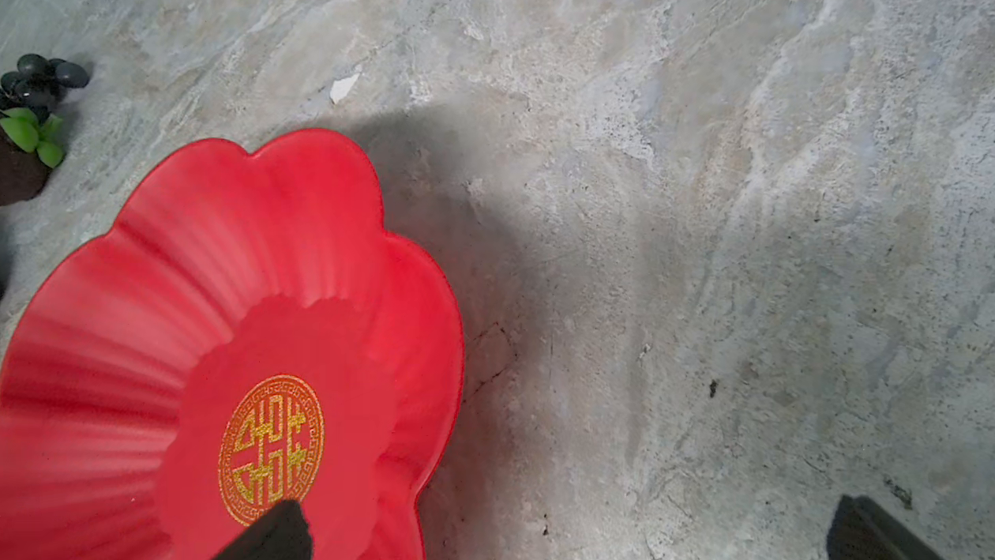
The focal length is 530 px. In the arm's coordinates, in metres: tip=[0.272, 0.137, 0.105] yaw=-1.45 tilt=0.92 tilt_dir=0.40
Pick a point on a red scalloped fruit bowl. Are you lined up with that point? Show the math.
Red scalloped fruit bowl: pixel (233, 364)
Going straight down, the gripper lands at: (660, 499)
Gap right in the picture ≈ -0.208 m
Gap up in the picture ≈ 0.053 m
Picture right, in the arm's axes = (cos(yaw), sin(yaw)) = (cos(-1.45), sin(-1.45)) = (0.121, -0.993)
Picture up, in the arm's axes = (-sin(yaw), cos(yaw)) = (0.993, 0.121)
Move = gap right · picture right + gap up · picture up = -0.208 · (0.121, -0.993) + 0.053 · (0.993, 0.121) = (0.027, 0.213) m
New position = tip + move = (0.272, 0.137) + (0.027, 0.213) = (0.299, 0.350) m
Distance to move = √(0.027² + 0.213²) = 0.215 m
Lined up (within 0.02 m)? 0.215 ≥ 0.02, so no
